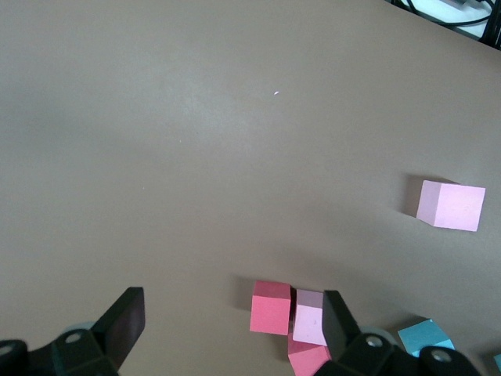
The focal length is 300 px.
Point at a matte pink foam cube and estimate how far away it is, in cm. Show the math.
Location: (449, 205)
Edge pixels: (447, 227), (453, 184)
Size in pixels = √((453 − 447)² + (227 − 184)²) = 43 px
Real size ≈ 6.2 cm
Depth = focal length × real size / size in pixels = 300 × 6.2 / 43 = 43.3 cm
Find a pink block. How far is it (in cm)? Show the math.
Location: (307, 332)
Edge pixels: (309, 342), (312, 291)
Size in pixels = √((312 − 309)² + (342 − 291)²) = 51 px
Real size ≈ 7.9 cm
Depth = focal length × real size / size in pixels = 300 × 7.9 / 51 = 46.5 cm
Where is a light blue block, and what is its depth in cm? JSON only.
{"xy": [419, 336], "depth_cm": 48.0}
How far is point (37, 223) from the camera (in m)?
0.57
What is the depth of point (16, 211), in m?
0.57
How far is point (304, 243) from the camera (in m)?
0.52
